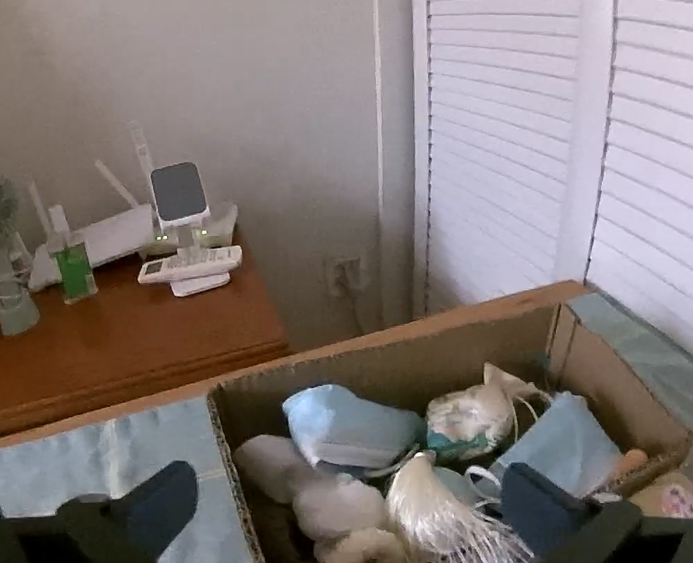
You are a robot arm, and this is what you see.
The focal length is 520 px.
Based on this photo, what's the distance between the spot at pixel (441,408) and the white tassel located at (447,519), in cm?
Straight line: 7.8 centimetres.
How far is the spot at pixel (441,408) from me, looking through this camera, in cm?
Around 26.4 centimetres.
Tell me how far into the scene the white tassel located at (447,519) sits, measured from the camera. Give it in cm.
Approximately 19.3 centimetres.
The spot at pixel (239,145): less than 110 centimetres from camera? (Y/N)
Y.
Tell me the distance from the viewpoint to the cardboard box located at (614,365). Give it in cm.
Looks like 27.2 centimetres.
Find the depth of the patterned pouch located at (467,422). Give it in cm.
Somewhere near 25.5 centimetres.
